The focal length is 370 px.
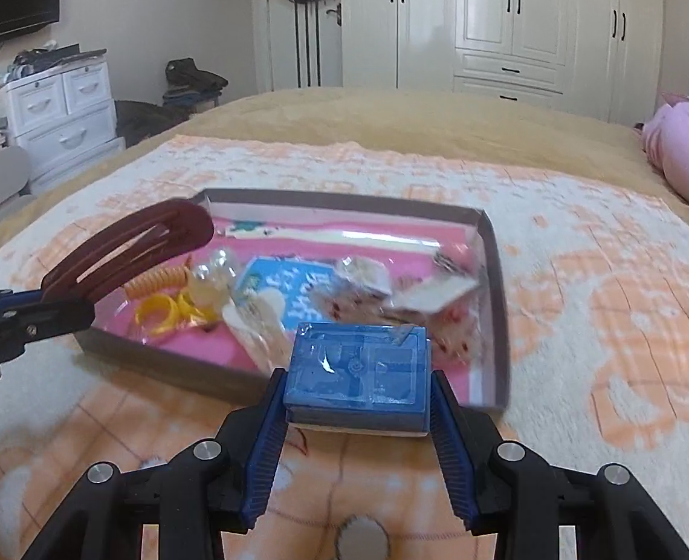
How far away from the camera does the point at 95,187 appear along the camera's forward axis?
0.54 meters

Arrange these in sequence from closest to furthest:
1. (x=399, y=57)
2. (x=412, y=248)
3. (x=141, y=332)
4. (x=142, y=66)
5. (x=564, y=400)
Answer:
(x=564, y=400), (x=141, y=332), (x=412, y=248), (x=142, y=66), (x=399, y=57)

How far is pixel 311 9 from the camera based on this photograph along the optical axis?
2561 mm

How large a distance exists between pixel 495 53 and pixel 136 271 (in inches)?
105.17

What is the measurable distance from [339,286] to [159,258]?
0.12 m

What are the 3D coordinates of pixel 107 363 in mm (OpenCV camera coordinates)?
(-175, 60, 228)

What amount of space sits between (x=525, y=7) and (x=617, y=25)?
0.70m

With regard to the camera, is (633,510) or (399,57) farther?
(399,57)

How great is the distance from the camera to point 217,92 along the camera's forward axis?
2120 millimetres

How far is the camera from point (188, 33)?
2050mm

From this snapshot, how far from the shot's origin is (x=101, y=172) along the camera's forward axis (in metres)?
0.64

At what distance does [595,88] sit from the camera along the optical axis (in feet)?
6.26

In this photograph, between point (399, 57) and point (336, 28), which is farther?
point (336, 28)

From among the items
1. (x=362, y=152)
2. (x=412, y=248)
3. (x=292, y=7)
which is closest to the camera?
(x=412, y=248)

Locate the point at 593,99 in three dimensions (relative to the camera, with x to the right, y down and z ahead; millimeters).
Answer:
(1739, -1294, 1959)

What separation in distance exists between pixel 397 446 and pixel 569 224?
1.124ft

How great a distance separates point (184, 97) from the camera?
1.97 m

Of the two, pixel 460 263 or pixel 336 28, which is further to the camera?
pixel 336 28

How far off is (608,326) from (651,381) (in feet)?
0.20

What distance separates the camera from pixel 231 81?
2717 mm

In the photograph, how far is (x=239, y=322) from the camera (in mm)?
217

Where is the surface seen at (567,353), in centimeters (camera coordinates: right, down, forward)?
(15.5, 5.1, 22.3)

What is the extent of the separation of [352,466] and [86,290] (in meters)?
0.17
